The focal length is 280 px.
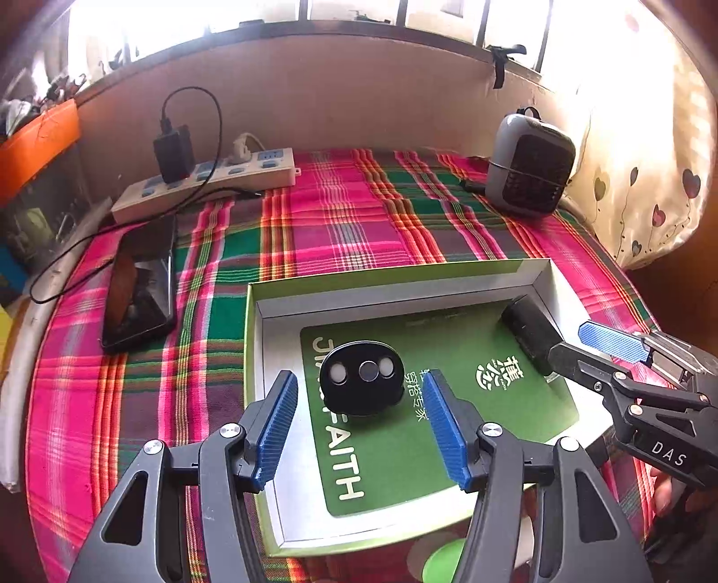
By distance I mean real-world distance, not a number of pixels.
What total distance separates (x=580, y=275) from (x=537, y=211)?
104mm

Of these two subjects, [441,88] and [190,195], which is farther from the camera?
[441,88]

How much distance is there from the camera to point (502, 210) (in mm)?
311

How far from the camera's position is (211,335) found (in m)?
0.169

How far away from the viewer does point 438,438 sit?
0.301ft

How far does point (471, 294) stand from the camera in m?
0.203

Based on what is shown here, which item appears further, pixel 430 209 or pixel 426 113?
pixel 426 113

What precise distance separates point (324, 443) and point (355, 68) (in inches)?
17.33

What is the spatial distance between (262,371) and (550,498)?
15.5cm

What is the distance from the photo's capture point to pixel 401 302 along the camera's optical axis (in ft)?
0.631

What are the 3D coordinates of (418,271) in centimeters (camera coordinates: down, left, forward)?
(-2.2, -4.0, 17.8)

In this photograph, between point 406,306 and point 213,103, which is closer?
point 406,306

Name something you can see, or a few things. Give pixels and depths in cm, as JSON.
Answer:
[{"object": "power strip", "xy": [215, 182], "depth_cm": 26.8}, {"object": "smartphone", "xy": [139, 288], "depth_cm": 17.9}, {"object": "shallow white cardboard box", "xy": [403, 288], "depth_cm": 18.4}, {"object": "small grey heater", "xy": [528, 167], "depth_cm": 25.5}, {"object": "green printed card", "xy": [390, 452], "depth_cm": 13.4}]

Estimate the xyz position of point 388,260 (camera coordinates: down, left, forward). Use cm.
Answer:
(-3.7, -2.6, 22.9)

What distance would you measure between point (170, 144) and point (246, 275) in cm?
21.0

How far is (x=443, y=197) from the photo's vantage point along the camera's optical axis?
12.41 inches

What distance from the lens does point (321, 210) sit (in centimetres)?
26.7

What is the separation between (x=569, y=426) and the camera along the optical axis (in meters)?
0.142
